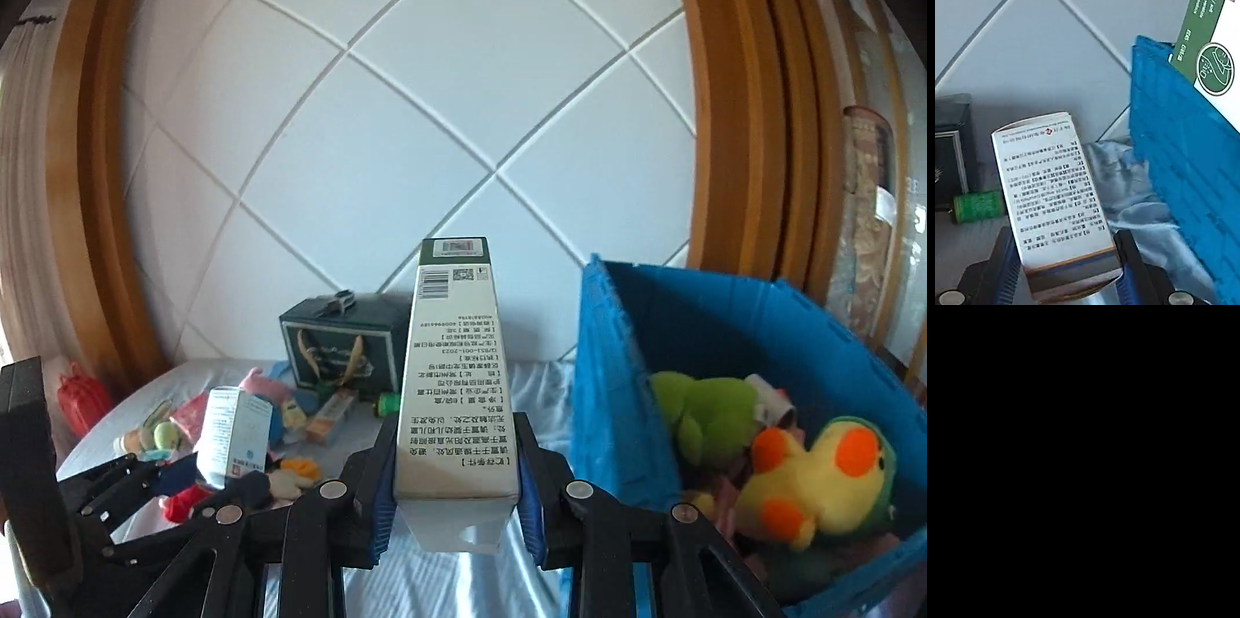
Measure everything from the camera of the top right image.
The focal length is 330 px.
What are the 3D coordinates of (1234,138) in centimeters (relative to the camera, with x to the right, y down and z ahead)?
(15.1, -1.4, 31.2)

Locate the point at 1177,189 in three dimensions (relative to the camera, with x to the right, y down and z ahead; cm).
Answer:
(12.6, 5.0, 44.4)

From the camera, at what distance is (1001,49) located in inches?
25.73

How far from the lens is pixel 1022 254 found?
0.306 feet

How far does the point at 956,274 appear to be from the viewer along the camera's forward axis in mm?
450

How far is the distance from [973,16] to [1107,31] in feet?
1.01

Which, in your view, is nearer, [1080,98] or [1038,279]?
[1038,279]

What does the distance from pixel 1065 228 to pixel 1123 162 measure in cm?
66.1

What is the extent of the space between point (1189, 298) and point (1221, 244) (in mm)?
304

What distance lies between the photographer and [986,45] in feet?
2.08

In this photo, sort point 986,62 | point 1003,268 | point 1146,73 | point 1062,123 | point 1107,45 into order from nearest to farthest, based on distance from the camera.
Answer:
point 1003,268 < point 1062,123 < point 1146,73 < point 986,62 < point 1107,45

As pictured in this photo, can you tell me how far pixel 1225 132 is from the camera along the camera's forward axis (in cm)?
32.7

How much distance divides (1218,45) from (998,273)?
0.508 feet

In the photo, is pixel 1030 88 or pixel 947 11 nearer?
pixel 947 11

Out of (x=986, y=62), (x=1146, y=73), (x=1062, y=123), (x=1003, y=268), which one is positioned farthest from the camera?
(x=986, y=62)

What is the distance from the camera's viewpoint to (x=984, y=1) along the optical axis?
0.59m

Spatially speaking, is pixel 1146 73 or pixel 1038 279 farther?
pixel 1146 73

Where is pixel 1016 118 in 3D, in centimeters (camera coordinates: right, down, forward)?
(-16.1, -7.8, 73.6)

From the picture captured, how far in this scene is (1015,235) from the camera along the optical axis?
9.5 centimetres

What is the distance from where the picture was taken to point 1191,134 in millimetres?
406

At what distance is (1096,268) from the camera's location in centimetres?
9.4

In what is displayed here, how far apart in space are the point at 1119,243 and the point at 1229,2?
5.27 inches

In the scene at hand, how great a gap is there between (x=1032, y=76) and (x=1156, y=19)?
350mm
